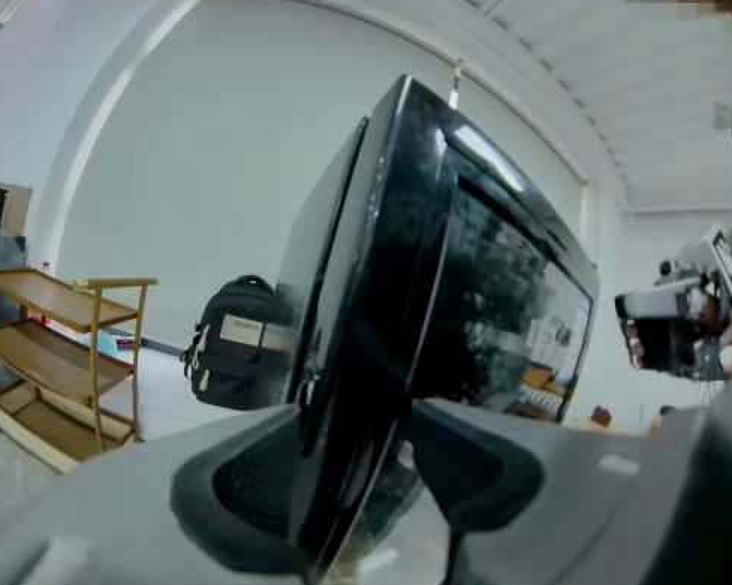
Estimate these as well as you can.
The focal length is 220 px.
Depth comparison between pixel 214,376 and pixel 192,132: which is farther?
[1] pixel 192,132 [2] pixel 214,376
1

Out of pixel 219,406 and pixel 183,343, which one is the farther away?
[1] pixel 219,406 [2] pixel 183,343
2

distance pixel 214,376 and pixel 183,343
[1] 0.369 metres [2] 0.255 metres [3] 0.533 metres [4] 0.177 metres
1

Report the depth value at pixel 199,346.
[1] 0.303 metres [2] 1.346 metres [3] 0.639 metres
3

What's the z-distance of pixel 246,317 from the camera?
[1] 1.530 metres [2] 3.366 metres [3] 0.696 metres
3

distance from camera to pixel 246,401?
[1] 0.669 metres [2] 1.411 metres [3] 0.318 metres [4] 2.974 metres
1

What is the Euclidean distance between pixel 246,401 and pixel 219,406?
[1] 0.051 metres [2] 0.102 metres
2

